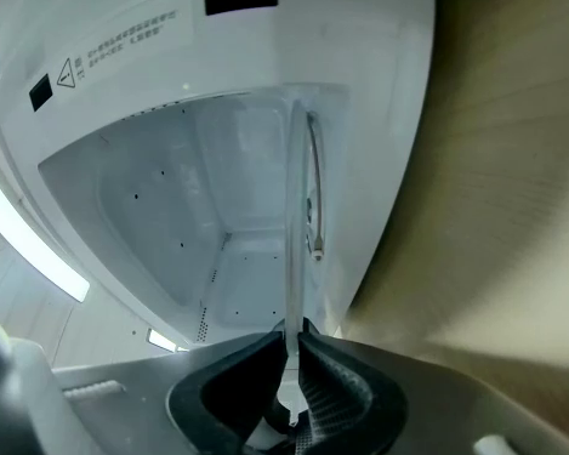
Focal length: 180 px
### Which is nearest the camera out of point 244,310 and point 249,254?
Point 244,310.

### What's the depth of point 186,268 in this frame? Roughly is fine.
Approximately 24 cm.

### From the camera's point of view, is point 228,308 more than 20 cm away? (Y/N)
Y.

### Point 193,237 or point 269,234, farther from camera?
Point 269,234.

